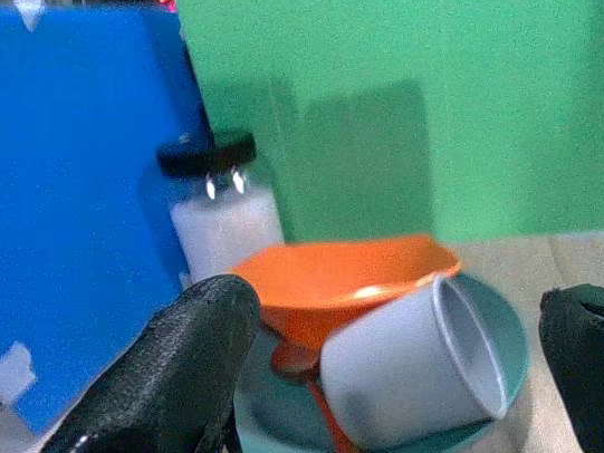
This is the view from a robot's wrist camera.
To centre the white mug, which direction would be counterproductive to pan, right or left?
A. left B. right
A
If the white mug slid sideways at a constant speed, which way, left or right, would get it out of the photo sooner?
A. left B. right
B
